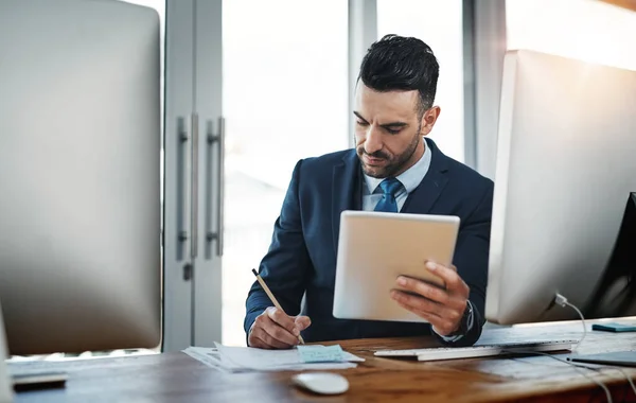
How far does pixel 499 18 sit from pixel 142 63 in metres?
2.78

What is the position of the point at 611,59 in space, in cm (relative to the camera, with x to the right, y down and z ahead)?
(162, -78, 365)

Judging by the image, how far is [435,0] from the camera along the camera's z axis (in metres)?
3.32

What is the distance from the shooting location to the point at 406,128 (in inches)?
75.0

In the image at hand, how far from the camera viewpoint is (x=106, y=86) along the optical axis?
2.75 feet

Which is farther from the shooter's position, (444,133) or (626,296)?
(444,133)

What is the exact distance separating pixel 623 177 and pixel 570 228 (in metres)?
0.15

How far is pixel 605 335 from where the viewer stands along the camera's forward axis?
1629 mm

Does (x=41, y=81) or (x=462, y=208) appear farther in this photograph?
(x=462, y=208)

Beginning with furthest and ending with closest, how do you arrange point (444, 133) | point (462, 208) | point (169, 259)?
point (444, 133)
point (169, 259)
point (462, 208)

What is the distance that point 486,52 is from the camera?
130 inches

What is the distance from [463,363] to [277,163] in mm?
1606

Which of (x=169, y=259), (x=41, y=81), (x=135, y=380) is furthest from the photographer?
(x=169, y=259)

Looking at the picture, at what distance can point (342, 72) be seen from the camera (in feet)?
9.53

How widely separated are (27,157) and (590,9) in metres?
3.46

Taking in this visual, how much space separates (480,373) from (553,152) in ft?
1.22

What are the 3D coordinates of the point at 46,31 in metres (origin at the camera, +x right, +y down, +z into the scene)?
(-0.33, -0.21, 0.80)

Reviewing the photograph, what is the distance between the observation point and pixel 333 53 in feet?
9.49

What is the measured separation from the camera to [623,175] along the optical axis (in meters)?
1.12

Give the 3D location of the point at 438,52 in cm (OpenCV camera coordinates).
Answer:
(60, -75, 330)

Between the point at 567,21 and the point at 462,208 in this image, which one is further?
the point at 567,21

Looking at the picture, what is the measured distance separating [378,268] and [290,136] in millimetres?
1549

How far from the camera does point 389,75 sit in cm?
186
